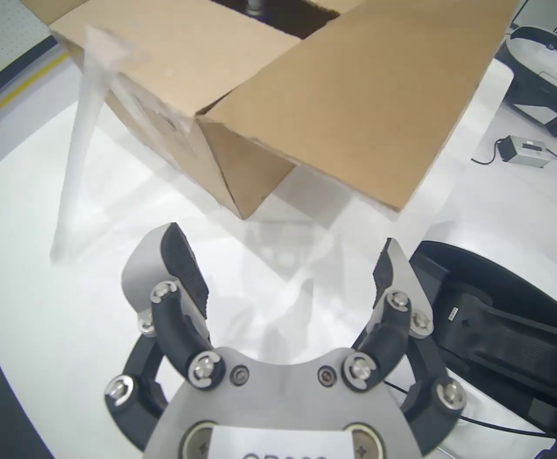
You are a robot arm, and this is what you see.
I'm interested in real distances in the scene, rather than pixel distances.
Between point (x=199, y=250) and point (x=286, y=136), the distance is 202 mm.
In camera coordinates, point (x=241, y=162) has a depth of 183 mm.
Comparing point (x=122, y=54) with point (x=199, y=250), the object at greater depth is point (x=199, y=250).
The distance from point (x=122, y=54) to point (x=352, y=85) is 167 mm.
Point (x=352, y=85) sits 118 mm from the camera.
Point (x=305, y=307) lies at roughly 238 mm from the camera.
